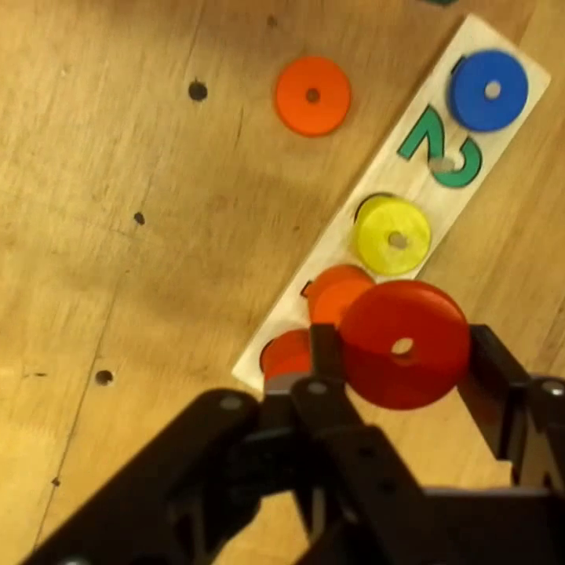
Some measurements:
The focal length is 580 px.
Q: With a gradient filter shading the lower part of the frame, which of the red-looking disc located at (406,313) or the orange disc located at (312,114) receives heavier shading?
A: The red-looking disc
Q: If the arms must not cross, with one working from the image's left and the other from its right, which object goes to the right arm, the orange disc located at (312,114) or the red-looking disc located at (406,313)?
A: The red-looking disc
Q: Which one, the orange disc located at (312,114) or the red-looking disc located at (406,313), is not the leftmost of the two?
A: The red-looking disc
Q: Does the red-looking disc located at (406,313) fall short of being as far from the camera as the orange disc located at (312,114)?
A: Yes
